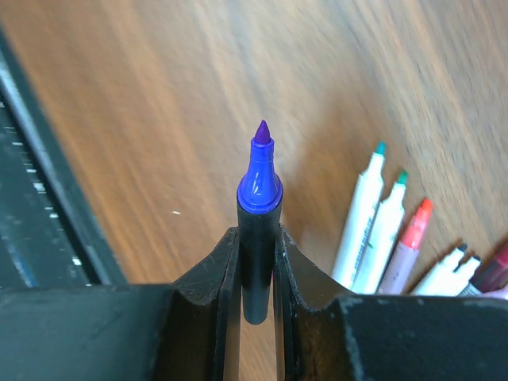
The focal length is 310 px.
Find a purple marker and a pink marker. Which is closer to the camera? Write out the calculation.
Purple marker: at (259, 188), depth ≈ 10.5 cm
Pink marker: at (406, 253), depth ≈ 16.4 cm
Compare the depths: 10.5 < 16.4
Answer: purple marker
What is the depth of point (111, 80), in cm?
20.1
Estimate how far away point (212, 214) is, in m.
0.205
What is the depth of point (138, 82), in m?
0.196
